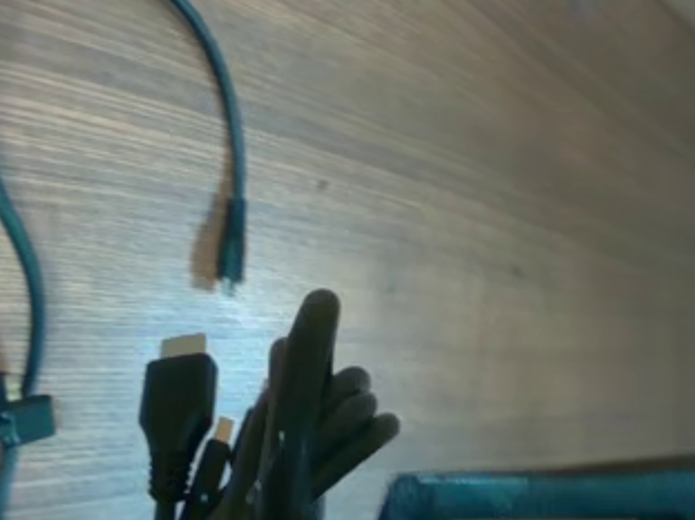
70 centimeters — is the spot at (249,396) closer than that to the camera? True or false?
true

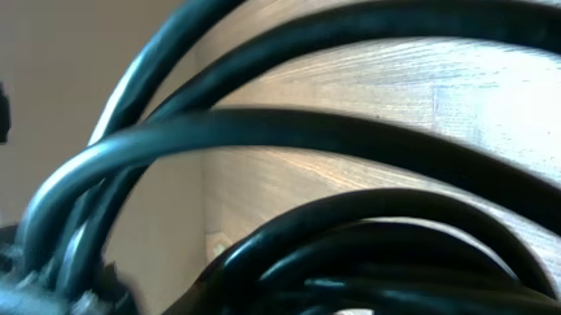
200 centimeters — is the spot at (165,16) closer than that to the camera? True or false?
true

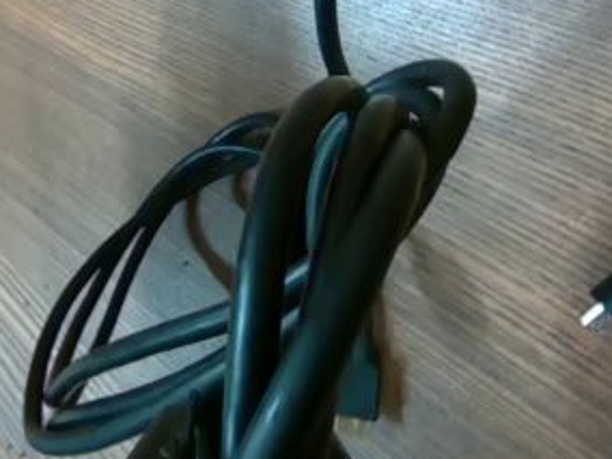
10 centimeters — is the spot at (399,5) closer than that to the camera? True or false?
false

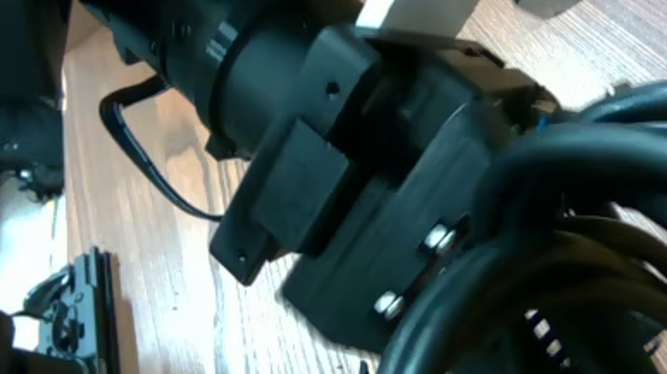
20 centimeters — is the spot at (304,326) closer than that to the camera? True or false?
false

